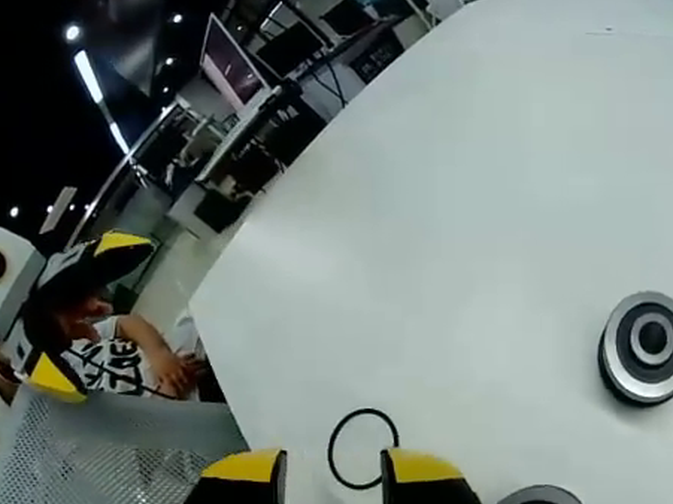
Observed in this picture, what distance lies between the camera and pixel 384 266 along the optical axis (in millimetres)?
217

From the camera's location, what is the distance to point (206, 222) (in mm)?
3735

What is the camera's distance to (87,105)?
284.1 cm

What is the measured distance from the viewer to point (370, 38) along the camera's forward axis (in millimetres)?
1793

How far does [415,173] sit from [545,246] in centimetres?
14.6

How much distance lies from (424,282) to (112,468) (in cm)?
23.9

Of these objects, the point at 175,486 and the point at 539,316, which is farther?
the point at 175,486

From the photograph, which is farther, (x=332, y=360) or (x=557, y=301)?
(x=332, y=360)

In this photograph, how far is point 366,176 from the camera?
325mm

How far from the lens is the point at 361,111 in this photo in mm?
505

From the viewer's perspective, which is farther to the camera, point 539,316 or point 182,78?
point 182,78

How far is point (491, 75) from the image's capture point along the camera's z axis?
29.9 cm

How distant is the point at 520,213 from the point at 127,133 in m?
5.652

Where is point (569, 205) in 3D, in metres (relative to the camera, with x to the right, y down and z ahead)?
(0.132, -0.032, 0.143)

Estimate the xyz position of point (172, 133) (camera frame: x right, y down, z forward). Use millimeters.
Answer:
(-1965, -1541, 3339)

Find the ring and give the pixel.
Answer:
(364, 448)

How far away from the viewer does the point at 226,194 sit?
3.771 meters

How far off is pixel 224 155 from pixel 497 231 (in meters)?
0.589
